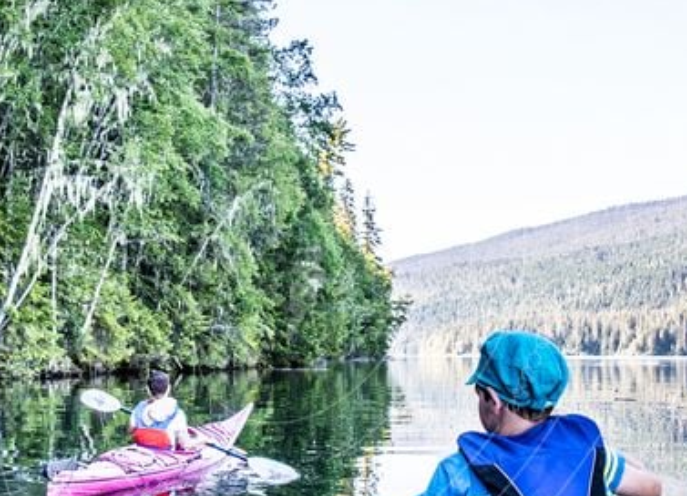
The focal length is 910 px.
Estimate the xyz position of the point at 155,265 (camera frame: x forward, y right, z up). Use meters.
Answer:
(23.22, -4.83, -0.46)

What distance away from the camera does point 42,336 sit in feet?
57.3

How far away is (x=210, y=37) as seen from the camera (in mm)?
22591

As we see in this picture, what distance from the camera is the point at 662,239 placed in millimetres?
5847

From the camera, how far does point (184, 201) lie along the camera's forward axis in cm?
2253

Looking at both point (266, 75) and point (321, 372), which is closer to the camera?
point (266, 75)

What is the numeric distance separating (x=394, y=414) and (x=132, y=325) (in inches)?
360

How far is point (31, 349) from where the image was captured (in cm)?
1722

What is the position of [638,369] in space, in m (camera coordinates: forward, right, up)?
(28.10, 9.06, -3.76)

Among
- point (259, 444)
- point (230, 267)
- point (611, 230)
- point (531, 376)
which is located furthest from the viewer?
point (230, 267)

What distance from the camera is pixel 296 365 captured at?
3294cm

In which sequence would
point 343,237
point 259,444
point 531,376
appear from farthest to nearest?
point 343,237
point 259,444
point 531,376

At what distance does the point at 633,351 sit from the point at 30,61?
1337 cm

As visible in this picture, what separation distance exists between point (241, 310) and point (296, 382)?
330 cm

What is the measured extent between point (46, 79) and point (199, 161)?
6.35m

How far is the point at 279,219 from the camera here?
25129 mm

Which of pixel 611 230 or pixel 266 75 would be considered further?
pixel 266 75

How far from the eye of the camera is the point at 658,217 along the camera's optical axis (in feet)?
16.8

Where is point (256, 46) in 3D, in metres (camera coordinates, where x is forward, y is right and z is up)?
(24.35, -2.31, 5.21)

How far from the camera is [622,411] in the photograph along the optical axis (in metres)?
14.3

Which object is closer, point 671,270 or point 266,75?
point 671,270

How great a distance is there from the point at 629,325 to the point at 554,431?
4.78m

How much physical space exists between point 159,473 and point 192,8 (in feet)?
50.3
